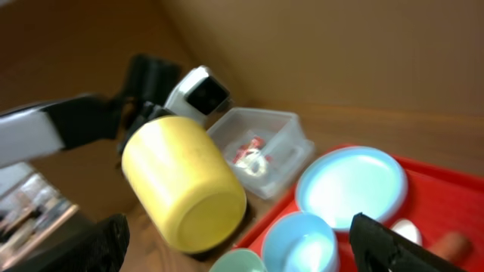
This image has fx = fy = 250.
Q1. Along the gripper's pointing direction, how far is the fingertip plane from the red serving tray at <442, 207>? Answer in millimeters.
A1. 199

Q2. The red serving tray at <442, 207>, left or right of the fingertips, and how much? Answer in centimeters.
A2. right 28.4

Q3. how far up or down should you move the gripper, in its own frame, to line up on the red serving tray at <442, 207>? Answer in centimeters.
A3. down 16.2

